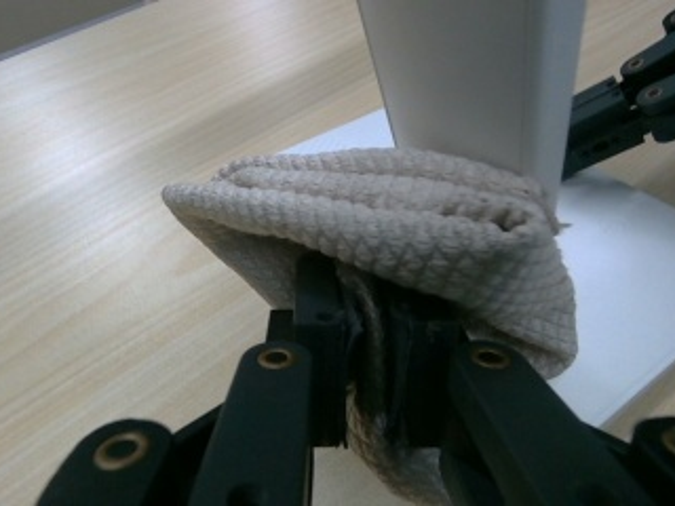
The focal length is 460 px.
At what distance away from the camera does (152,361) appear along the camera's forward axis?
173 mm

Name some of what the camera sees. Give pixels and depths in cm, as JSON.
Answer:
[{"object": "folded beige cloth", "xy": [389, 226], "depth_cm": 8.1}]

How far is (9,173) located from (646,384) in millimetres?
334

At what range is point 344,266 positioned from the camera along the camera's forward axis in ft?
0.30

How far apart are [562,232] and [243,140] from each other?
0.587 feet

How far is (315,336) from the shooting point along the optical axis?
0.07 metres

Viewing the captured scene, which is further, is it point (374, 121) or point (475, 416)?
point (374, 121)

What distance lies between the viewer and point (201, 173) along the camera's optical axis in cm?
25.1

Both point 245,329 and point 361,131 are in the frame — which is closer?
point 245,329

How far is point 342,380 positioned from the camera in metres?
0.08

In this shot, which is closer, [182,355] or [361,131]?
[182,355]

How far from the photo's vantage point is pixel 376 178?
0.09 metres

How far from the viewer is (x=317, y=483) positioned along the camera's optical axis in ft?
0.45

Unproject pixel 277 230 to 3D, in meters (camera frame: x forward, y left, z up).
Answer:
(0.088, 0.012, 0.004)

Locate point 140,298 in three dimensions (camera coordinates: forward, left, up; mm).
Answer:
(195, 86, -20)

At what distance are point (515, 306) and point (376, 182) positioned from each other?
36mm

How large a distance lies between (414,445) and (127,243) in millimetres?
184

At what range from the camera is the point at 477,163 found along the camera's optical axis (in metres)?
0.09
